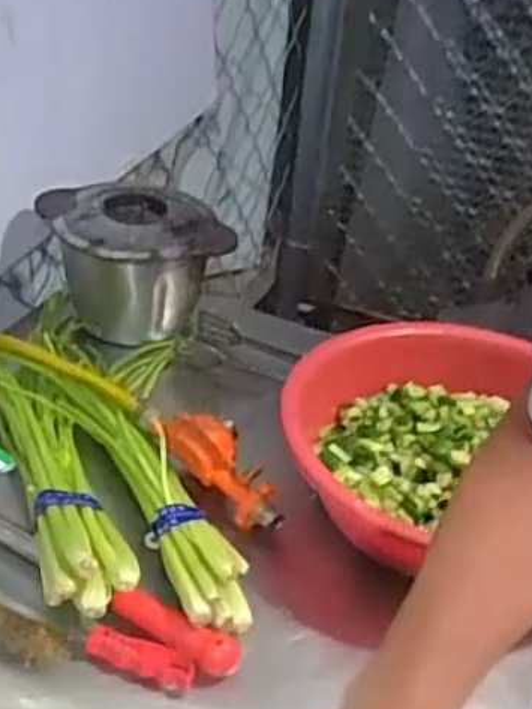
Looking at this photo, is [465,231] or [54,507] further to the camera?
[465,231]

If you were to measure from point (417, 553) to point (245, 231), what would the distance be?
123.5cm

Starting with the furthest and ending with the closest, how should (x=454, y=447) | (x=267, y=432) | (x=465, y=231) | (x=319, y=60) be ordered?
(x=465, y=231) > (x=319, y=60) > (x=267, y=432) > (x=454, y=447)

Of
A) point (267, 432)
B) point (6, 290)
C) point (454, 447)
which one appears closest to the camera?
point (454, 447)

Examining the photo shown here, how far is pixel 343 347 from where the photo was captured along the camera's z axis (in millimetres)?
903

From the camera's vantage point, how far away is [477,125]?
1.734 meters

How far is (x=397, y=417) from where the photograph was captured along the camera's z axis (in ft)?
2.916

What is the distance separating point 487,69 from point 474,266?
0.424 m

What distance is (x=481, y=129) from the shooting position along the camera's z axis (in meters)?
1.733

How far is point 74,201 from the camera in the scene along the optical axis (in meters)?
1.013

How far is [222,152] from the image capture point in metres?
1.618

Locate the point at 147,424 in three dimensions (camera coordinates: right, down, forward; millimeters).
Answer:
(-119, 71, 872)

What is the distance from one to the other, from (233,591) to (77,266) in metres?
0.435

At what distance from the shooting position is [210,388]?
3.334 ft

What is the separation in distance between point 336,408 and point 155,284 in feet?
0.838

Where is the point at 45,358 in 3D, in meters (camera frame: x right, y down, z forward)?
(-0.236, 0.005, 0.937)

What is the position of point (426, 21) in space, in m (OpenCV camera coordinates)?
(0.275, -0.568, 1.622)

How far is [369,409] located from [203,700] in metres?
0.359

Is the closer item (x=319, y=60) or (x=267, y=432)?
(x=267, y=432)

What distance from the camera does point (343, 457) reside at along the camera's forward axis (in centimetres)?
84.3

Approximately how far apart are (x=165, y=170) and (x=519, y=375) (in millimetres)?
798

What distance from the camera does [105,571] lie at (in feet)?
2.195

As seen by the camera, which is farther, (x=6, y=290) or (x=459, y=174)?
(x=459, y=174)
